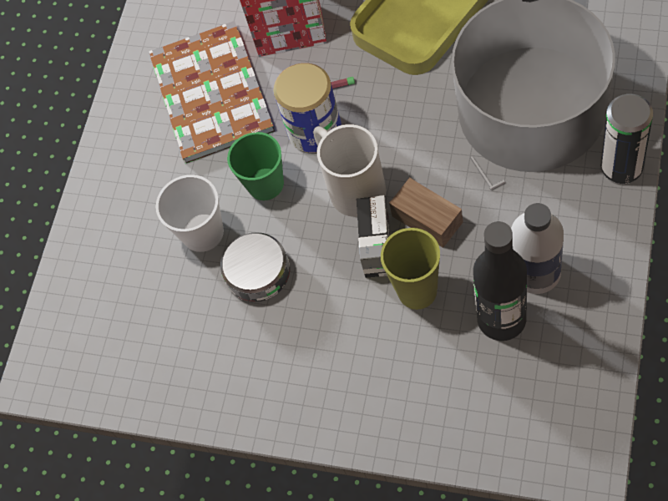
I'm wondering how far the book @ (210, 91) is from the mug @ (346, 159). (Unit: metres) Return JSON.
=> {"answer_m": 0.23}
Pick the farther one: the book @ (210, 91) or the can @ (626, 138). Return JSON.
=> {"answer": "book"}
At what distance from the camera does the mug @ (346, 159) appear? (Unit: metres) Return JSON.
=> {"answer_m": 1.56}
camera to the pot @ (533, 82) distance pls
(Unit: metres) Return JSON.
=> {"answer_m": 1.60}
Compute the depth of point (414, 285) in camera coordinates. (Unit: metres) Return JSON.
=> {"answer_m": 1.40}
